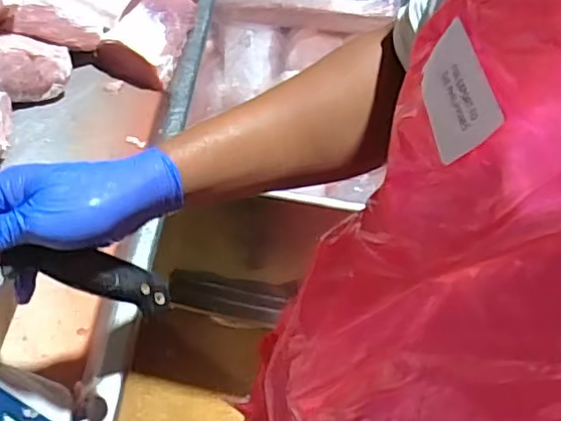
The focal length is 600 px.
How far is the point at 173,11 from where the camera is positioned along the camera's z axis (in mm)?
863

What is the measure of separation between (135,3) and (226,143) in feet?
1.847

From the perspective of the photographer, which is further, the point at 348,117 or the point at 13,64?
the point at 13,64

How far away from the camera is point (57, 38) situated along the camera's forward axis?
787mm

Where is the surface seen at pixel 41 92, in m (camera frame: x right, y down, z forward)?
(-0.331, -0.163, 0.773)

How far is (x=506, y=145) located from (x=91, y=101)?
694mm

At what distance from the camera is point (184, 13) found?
87.8 centimetres

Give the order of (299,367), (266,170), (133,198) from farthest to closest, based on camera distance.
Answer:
(266,170), (133,198), (299,367)

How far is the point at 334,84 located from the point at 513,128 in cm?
22.1

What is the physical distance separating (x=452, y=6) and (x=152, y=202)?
21.9 cm

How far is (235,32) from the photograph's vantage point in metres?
1.214

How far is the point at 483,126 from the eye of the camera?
24.2cm

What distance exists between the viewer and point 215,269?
132.7 cm

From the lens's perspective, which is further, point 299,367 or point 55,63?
point 55,63

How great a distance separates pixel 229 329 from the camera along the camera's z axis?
1.550 meters

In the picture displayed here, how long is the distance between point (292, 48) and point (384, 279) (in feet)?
3.364

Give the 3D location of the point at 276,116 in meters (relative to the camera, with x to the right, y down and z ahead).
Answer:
(-0.004, -0.068, 0.430)

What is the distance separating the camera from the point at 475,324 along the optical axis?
0.209 meters

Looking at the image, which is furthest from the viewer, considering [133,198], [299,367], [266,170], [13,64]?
[13,64]

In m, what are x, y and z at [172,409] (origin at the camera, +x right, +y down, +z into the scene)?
(-0.257, 0.445, 1.436)

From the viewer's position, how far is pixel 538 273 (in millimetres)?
199

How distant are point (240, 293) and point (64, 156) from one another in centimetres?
58.1

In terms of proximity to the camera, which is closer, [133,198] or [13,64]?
[133,198]
